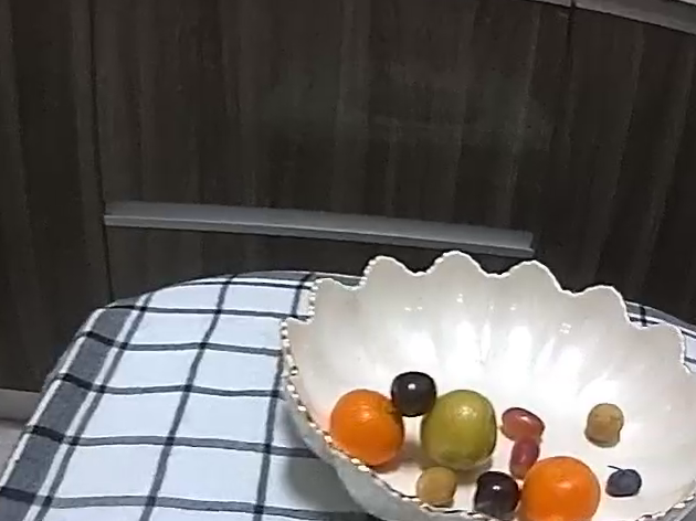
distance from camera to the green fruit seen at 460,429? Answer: 376 mm
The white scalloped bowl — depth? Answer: 499 mm
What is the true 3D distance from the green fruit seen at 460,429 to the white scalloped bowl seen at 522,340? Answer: 154 mm
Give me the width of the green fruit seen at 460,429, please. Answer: 45 mm
